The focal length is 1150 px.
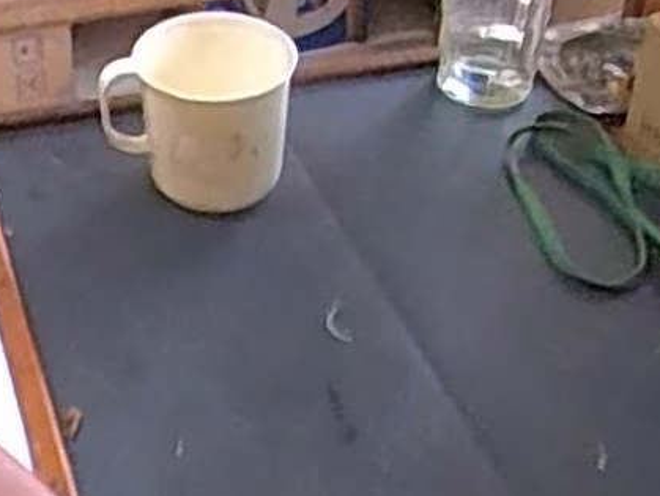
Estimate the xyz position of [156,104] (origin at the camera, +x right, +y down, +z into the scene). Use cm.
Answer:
(-9.7, -8.0, 64.2)

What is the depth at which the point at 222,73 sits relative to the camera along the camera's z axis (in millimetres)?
636

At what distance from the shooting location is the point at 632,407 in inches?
22.32

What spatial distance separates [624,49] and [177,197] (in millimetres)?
327

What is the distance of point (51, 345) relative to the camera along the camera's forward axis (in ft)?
1.95

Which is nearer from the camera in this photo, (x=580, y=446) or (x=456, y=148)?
(x=580, y=446)

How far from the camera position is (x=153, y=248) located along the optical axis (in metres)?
0.65

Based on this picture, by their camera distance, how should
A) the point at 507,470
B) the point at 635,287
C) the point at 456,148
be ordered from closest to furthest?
the point at 507,470 < the point at 635,287 < the point at 456,148

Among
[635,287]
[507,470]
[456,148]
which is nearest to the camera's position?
[507,470]

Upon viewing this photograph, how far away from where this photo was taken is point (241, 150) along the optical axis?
2.125 ft

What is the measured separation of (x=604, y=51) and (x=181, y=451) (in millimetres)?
435

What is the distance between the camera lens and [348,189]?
702mm

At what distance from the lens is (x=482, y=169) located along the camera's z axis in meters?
0.72

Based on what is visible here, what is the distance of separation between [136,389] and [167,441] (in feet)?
0.11

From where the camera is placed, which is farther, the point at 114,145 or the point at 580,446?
the point at 114,145

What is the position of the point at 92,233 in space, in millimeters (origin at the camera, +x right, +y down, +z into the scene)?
(-137, -8, 660)

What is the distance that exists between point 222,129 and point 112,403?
164mm

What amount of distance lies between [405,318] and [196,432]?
132 millimetres

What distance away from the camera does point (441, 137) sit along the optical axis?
75.3cm

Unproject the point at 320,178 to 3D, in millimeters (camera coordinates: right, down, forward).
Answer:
(-6, -42, 707)

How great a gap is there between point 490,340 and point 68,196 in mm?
265

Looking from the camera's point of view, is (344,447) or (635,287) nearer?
(344,447)

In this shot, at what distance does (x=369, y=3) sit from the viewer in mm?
1889
